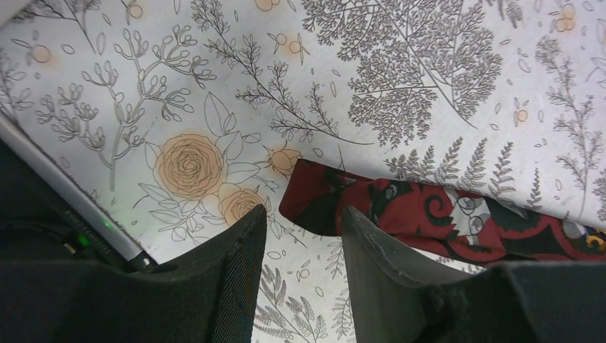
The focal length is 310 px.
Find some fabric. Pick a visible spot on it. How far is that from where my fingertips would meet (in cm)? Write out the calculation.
Where the fingertips would meet: pixel (304, 213), depth ≈ 14.9 cm
Fabric: pixel (453, 223), depth ≈ 19.6 cm
Forward = object depth − fingertip depth = 19.6 − 14.9 = 4.7 cm
Right of the fingertips ≈ 9.5 cm
Down from the fingertips ≈ 1.2 cm
Straight-line distance = √(forward² + right² + down²) = √(4.7² + 9.5² + 1.2²) = 10.7 cm
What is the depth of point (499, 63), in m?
0.20
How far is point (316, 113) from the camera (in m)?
0.19
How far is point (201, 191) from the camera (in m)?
0.18
